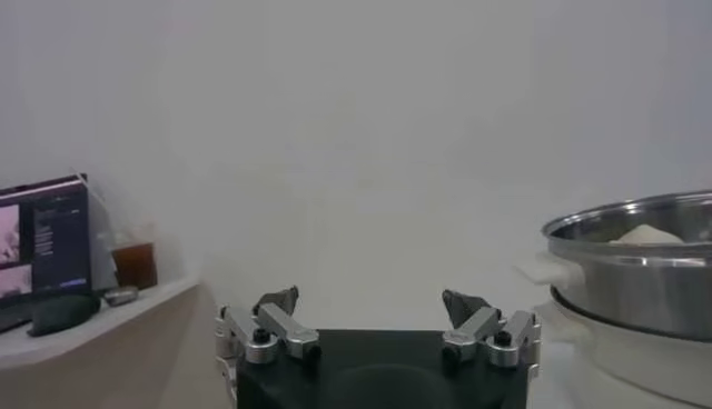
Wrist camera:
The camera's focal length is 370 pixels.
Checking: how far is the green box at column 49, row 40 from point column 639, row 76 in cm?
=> not in frame
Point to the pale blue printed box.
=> not found
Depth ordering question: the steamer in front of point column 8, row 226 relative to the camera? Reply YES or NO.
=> YES
